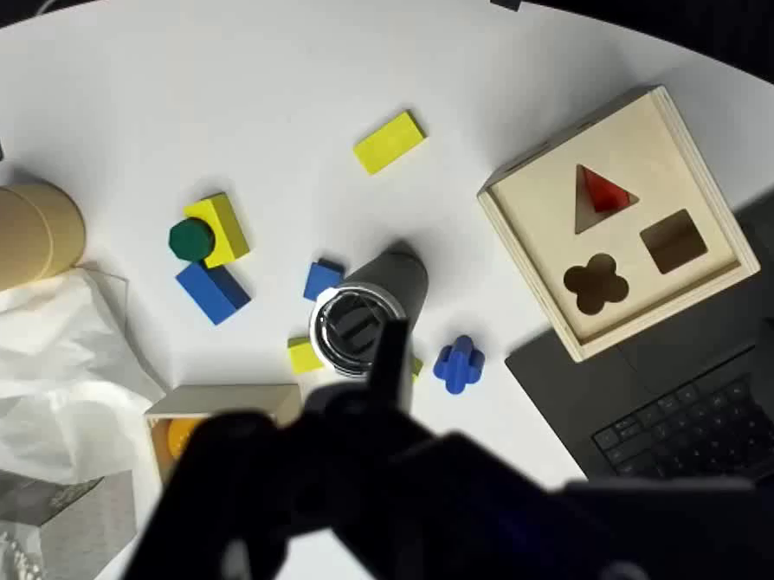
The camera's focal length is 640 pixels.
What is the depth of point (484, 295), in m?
0.592
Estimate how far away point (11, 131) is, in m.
0.605
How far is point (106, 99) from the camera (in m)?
0.585
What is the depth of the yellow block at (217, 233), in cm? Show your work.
True size ≈ 6.1 cm
Opposite edges: (203, 199), (229, 261)
Apparent size = √((229 - 203)² + (261 - 199)²) = 67 px
Depth = focal length · true size / apparent size = 640 · 6.1 / 67 = 58.3 cm
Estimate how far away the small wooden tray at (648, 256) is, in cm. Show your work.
True size ≈ 14.6 cm
Opposite edges: (522, 273), (709, 173)
Apparent size = √((709 - 522)² + (273 - 173)²) = 212 px
Depth = focal length · true size / apparent size = 640 · 14.6 / 212 = 44.1 cm
